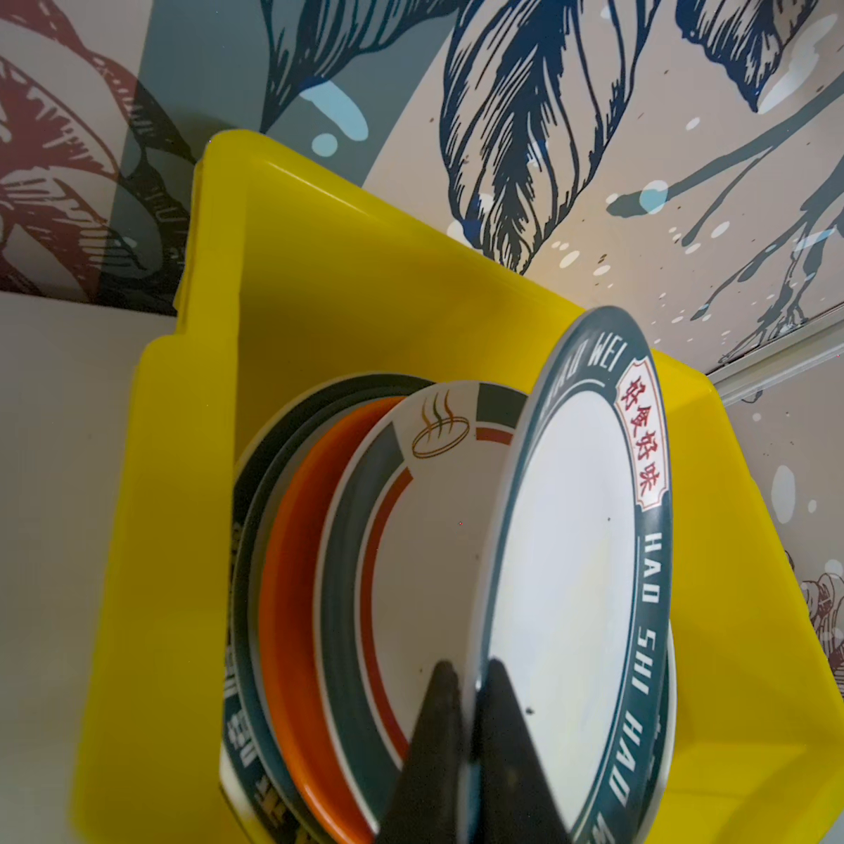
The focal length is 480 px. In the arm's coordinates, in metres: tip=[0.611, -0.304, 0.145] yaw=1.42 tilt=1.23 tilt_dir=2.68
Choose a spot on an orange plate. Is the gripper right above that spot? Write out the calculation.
Orange plate: pixel (290, 621)
Where the gripper would land: (306, 716)
Gap right in the image ≈ -0.010 m
Gap up in the image ≈ 0.024 m
Image right, in the arm's axes = (cos(yaw), sin(yaw)) = (cos(1.42), sin(1.42)) = (0.150, 0.989)
Image up, in the arm's axes = (-sin(yaw), cos(yaw)) = (-0.989, 0.150)
Move = gap right × image right + gap up × image up = -0.010 × (0.150, 0.989) + 0.024 × (-0.989, 0.150) = (-0.025, -0.006) m
Goal = tip + move = (0.611, -0.304) + (-0.025, -0.006) = (0.586, -0.310) m
Length of the move = √((-0.025)² + (-0.006)²) = 0.026 m
Lined up (within 0.02 m)? 0.026 ≥ 0.02, so no
